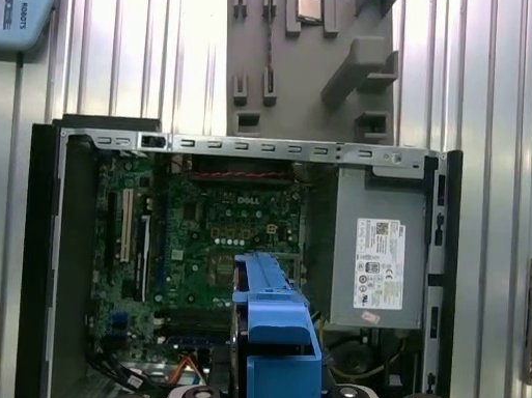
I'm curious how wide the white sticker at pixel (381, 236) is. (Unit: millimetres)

42 millimetres.

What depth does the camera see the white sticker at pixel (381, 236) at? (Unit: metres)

0.356 metres.

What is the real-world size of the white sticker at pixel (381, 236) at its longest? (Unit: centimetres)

7.6 centimetres.

